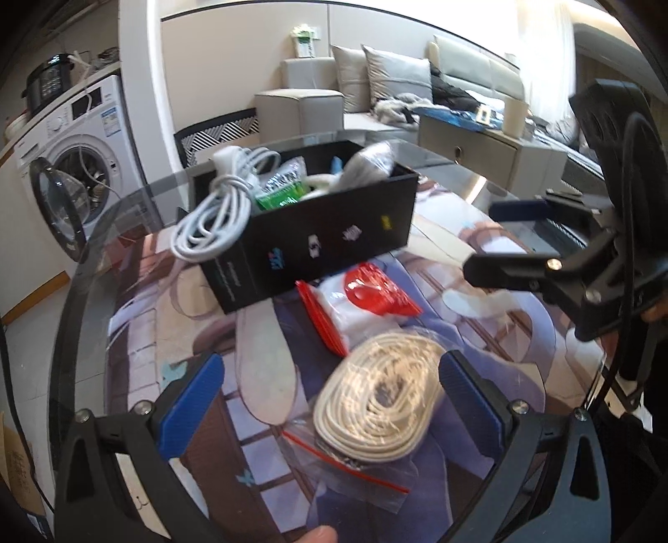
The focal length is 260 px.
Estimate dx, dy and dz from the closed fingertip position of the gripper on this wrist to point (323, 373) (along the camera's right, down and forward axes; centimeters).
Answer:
(-0.5, 2.5, 2.1)

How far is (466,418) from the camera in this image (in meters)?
0.08

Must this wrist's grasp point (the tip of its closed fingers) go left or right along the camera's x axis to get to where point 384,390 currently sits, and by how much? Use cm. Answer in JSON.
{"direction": "right", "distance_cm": 2.7}

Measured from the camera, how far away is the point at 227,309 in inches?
7.15

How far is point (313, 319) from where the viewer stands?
0.17 metres

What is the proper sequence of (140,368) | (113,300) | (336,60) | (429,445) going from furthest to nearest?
(336,60) → (113,300) → (140,368) → (429,445)

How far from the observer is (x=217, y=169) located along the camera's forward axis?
0.648 ft

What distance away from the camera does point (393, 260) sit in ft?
0.73

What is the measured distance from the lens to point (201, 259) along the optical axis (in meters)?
0.12

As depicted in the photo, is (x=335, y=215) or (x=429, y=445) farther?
(x=335, y=215)

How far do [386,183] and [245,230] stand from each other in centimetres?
10.4

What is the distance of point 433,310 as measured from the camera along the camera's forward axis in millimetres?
182

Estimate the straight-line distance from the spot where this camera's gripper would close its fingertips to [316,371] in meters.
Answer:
0.03

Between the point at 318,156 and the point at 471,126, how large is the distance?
660 mm

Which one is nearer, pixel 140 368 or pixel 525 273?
pixel 525 273

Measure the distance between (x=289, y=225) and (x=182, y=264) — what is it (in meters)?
0.14

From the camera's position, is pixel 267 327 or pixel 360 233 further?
pixel 360 233

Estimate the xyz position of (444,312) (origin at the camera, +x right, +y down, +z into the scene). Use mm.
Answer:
(85, 27, 181)

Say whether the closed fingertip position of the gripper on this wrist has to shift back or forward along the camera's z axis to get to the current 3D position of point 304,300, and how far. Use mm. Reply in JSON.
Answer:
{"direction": "forward", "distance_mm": 44}

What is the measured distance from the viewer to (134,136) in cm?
67.5

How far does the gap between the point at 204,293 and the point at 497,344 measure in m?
0.24

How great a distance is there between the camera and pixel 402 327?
0.567ft

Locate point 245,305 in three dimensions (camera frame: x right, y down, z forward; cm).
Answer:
(-6.7, 2.1, 18.9)

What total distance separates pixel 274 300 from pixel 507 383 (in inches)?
7.26

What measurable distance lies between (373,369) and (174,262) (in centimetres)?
22.1

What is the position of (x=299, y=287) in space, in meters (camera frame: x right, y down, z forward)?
(-0.023, 0.007, 0.181)

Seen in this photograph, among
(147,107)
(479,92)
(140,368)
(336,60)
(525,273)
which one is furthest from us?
(479,92)
